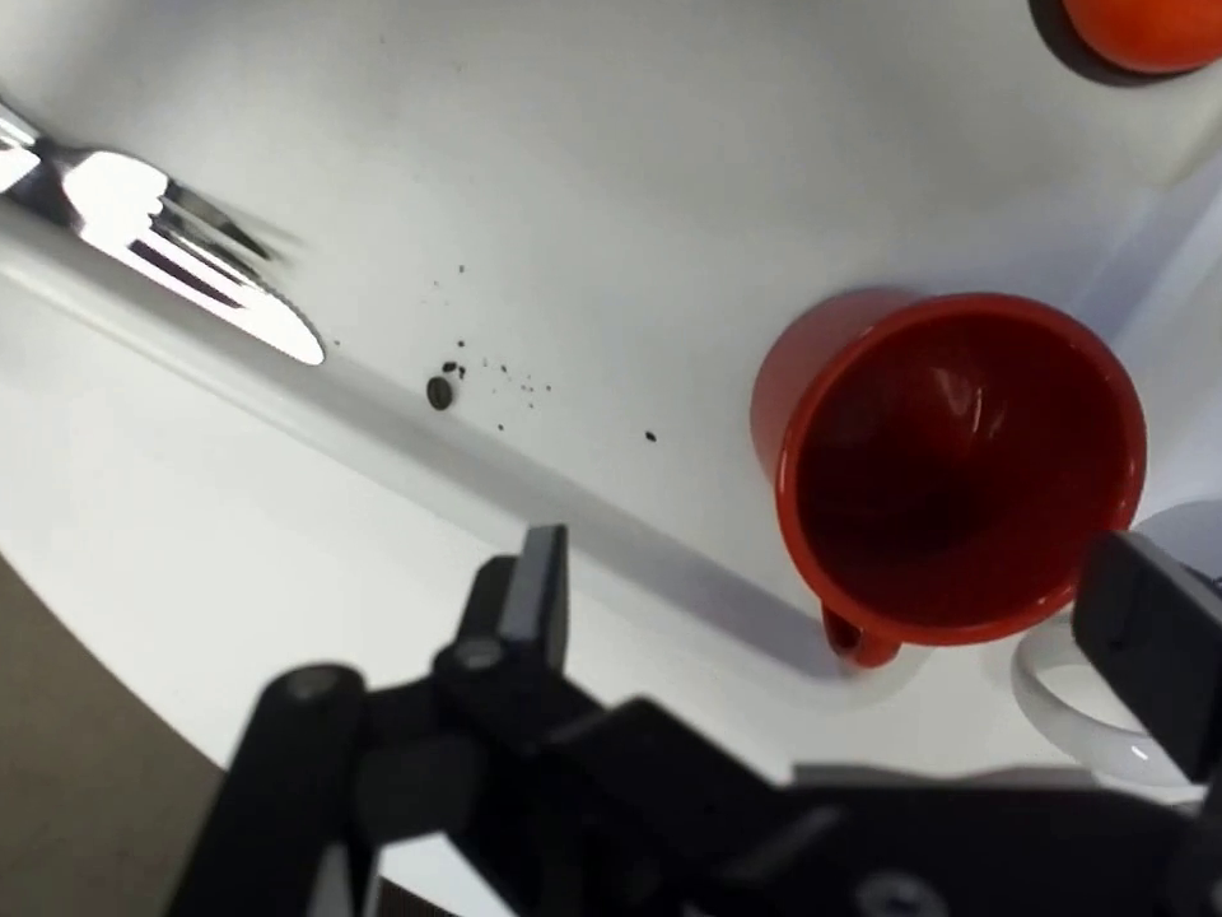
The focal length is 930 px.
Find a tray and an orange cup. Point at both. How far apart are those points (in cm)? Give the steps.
Tray: at (616, 178), depth: about 28.4 cm
Orange cup: at (962, 464), depth: about 30.3 cm
Offset in the image plane: about 14.2 cm
Depth offset = 30.3 - 28.4 = 1.9 cm
Distance = sqrt(offset in the image plane^2 + depth offset^2) = sqrt(14.2^2 + 1.9^2) = 14.3 cm
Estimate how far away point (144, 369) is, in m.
0.302
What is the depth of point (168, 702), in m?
0.336
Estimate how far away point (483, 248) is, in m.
0.290
